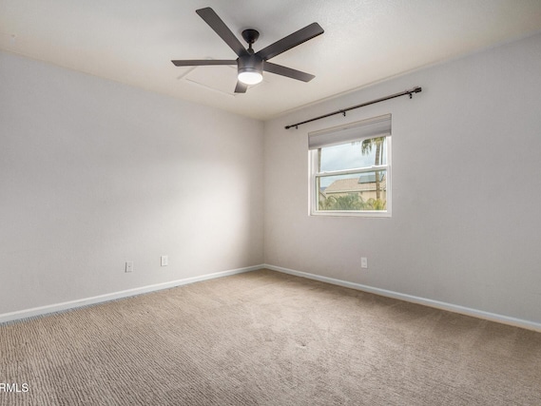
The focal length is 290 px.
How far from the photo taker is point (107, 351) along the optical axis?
80.4 inches

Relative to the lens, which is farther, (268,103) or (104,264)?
(268,103)

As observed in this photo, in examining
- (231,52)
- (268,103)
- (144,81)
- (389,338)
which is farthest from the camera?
(268,103)

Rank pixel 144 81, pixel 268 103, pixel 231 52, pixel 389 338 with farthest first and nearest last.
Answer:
1. pixel 268 103
2. pixel 144 81
3. pixel 231 52
4. pixel 389 338

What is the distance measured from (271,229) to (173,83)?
8.35 feet

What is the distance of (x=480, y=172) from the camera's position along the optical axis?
2681 mm

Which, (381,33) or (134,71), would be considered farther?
(134,71)

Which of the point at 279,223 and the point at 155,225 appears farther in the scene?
the point at 279,223

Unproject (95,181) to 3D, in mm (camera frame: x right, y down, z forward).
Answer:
(-1884, -235, 3065)

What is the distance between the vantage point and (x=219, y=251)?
4.17 m

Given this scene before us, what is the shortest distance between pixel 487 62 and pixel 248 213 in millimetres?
3342

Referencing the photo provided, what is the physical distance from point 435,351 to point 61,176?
360cm

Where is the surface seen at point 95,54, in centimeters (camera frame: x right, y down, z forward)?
(-163, -138, 265)

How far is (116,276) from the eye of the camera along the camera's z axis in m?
3.20

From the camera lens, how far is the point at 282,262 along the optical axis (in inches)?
178

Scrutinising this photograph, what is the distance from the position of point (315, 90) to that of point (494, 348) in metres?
3.04

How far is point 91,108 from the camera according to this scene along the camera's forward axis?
10.0 feet

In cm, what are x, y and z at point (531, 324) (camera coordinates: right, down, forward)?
(216, 101, 243)

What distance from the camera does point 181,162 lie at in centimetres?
377

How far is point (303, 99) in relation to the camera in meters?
3.88

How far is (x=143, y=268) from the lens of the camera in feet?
11.2

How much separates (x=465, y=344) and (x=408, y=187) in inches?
61.6

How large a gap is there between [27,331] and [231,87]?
122 inches
